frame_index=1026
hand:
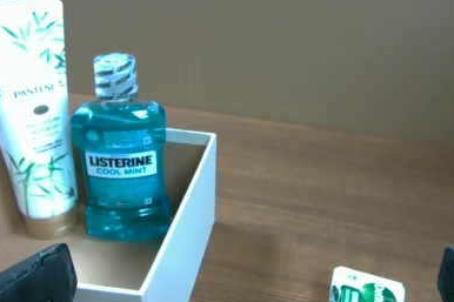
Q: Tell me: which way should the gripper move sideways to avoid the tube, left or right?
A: right
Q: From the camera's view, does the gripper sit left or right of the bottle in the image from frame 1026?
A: right
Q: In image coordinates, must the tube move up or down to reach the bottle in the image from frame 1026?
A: down
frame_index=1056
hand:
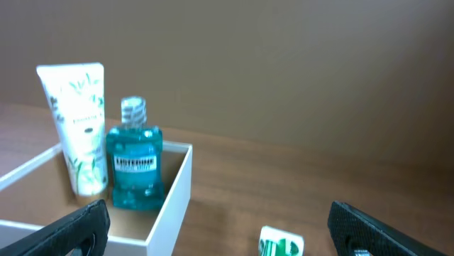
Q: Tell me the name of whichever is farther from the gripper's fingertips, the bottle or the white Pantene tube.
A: white Pantene tube
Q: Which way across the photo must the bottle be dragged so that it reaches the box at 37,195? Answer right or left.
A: left
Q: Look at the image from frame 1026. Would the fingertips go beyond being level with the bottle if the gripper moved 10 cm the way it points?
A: No
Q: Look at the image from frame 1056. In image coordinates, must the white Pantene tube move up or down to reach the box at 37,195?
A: down
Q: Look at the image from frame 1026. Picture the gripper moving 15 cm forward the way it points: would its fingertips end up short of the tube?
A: Yes
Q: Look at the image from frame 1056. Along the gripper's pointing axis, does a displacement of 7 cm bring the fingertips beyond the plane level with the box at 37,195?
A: No
